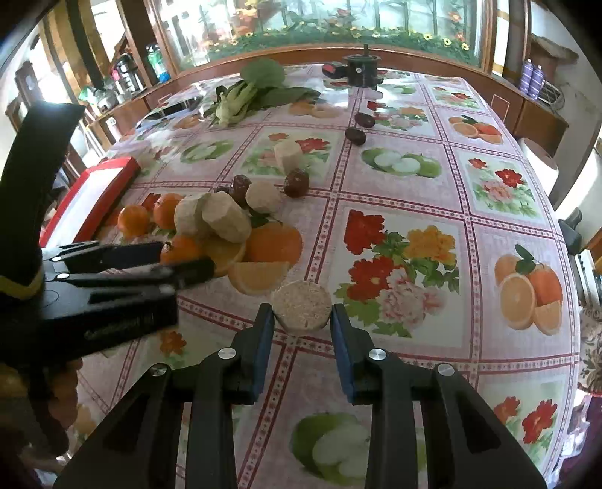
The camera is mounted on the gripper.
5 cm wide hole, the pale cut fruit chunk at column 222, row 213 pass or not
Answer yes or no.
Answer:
yes
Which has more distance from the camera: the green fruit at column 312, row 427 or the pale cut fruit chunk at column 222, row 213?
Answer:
the pale cut fruit chunk
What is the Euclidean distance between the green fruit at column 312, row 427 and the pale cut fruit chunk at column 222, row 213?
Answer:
About 5.9 in, straight-line.
